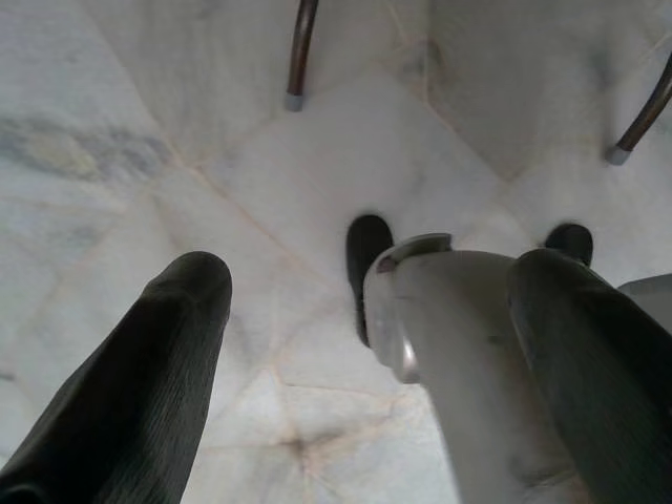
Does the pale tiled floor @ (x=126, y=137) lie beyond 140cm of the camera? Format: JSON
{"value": false}
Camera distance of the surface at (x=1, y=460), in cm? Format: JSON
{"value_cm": 62.4}
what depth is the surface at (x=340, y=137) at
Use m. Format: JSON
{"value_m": 0.576}
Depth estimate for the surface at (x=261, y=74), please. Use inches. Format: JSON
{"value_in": 22.2}
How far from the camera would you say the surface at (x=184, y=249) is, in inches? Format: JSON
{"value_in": 23.2}
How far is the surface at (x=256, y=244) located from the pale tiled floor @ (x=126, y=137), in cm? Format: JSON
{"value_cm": 22.5}
